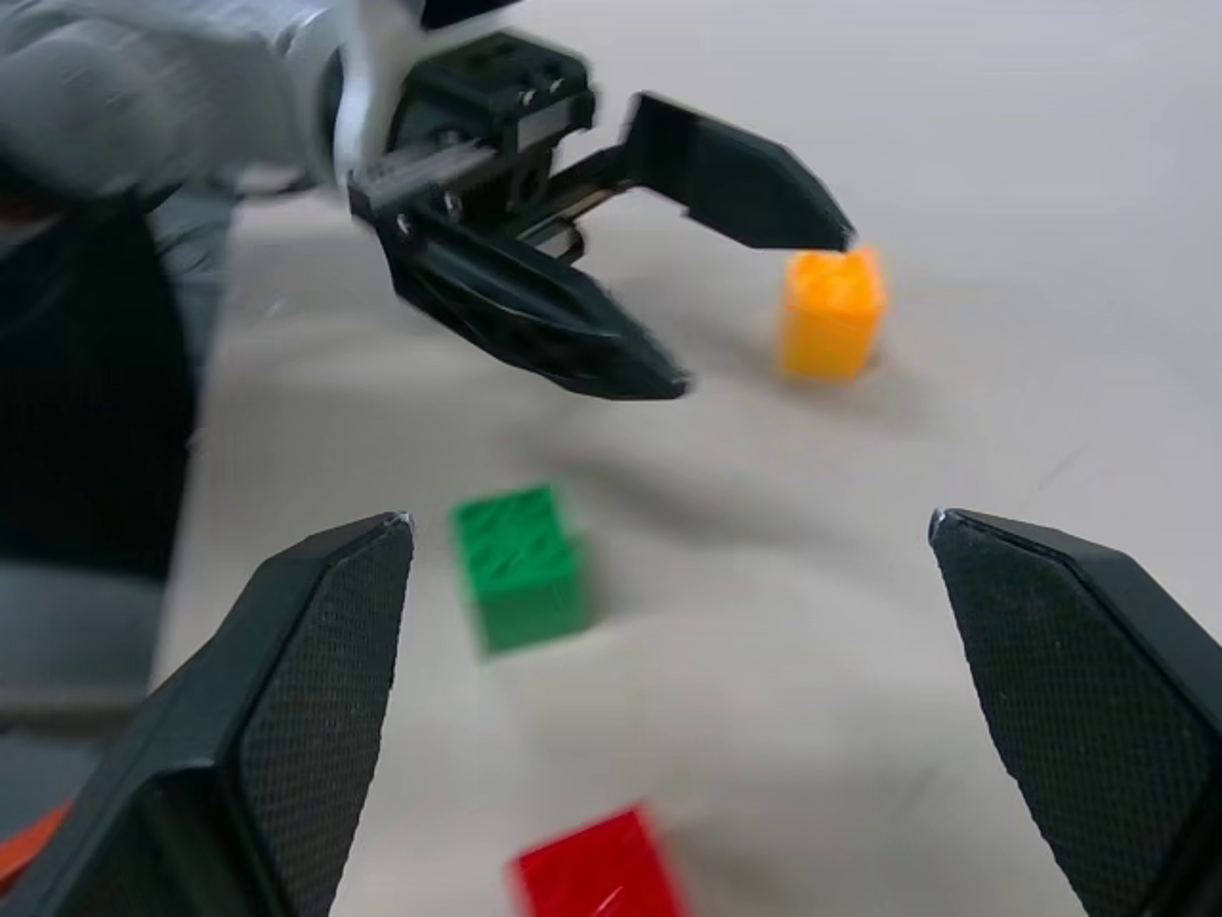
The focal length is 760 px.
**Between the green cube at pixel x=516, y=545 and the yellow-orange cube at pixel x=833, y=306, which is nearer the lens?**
green cube

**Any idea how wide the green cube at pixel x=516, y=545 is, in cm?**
2.8

